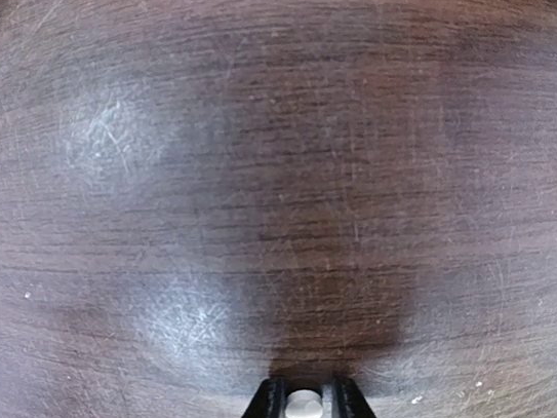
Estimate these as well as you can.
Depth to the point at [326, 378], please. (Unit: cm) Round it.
Around 9 centimeters.
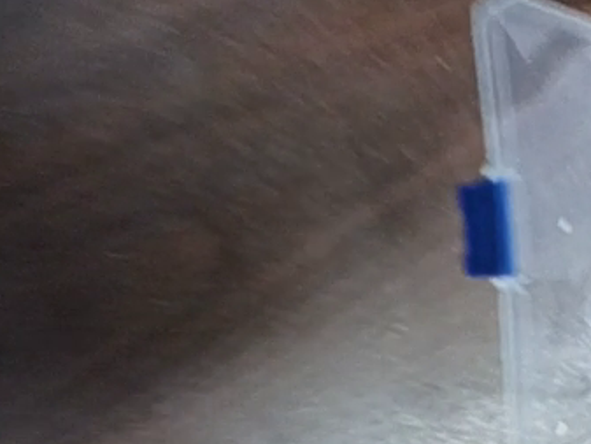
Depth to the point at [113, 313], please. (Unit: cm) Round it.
Around 17 centimeters.
